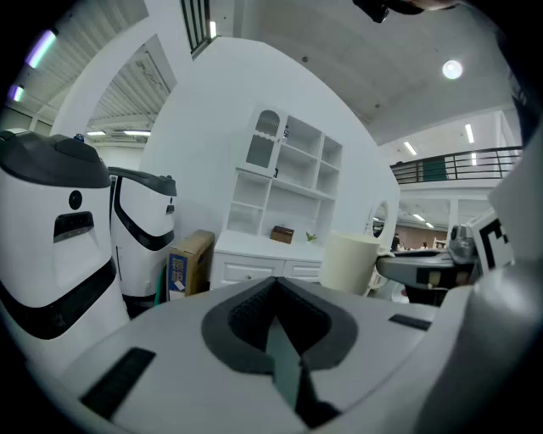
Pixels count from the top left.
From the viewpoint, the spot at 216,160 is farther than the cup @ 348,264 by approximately 99.7 cm.
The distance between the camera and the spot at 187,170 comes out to 109.4 cm.
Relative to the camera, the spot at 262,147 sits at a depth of 93.8 cm.
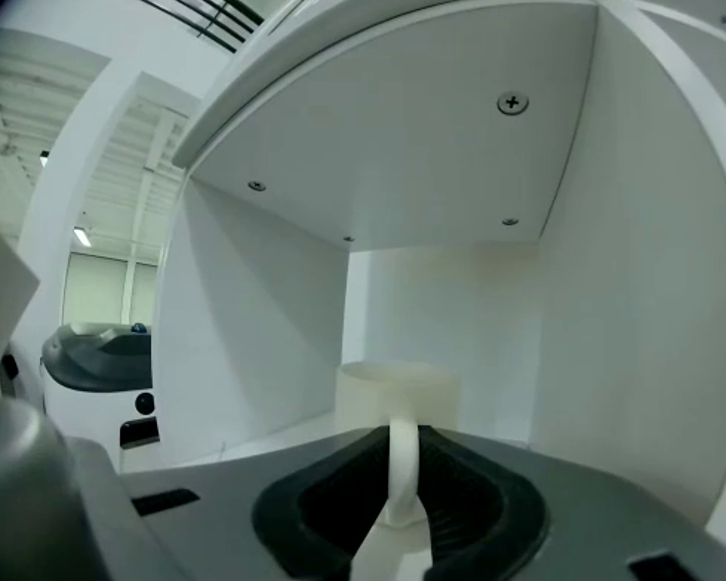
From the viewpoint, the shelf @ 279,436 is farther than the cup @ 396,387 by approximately 9.6 cm.
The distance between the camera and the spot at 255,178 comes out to 16.7 cm.
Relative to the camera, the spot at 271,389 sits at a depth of 21.7 cm.
